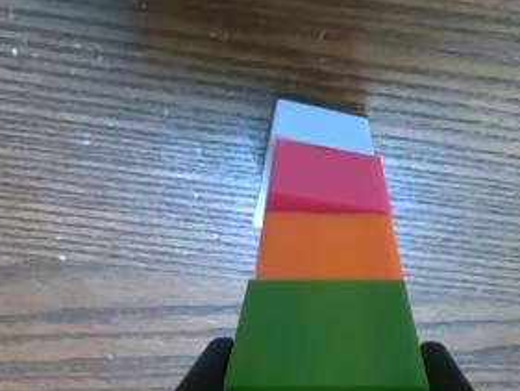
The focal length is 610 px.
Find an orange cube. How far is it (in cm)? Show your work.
Position in the image: (319, 247)
Opposite edges: (261, 245), (395, 245)
Size in the image = 395 - 261 = 134 px
Real size ≈ 2.5 cm
Distance from the camera = focal length × real size / size in the image = 610 × 2.5 / 134 = 11.4 cm
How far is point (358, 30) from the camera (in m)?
0.16
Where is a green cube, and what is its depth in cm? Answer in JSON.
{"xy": [328, 384], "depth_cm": 8.4}
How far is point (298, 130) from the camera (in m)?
0.15
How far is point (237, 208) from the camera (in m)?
0.18
